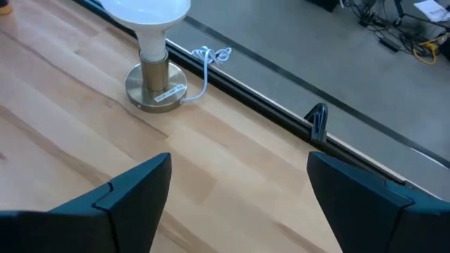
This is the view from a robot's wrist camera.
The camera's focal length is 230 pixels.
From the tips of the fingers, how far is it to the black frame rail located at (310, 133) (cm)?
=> 29.0
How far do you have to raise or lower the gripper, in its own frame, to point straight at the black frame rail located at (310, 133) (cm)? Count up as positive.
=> -8.7
